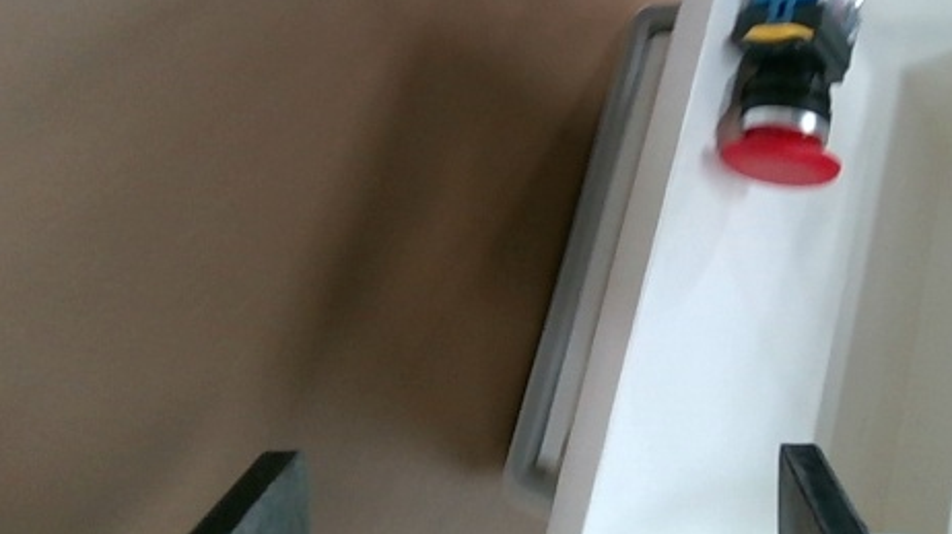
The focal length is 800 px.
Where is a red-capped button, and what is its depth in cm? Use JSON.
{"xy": [777, 155], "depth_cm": 28.7}
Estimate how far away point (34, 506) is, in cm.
23.7
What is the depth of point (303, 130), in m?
0.30
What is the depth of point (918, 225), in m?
0.37
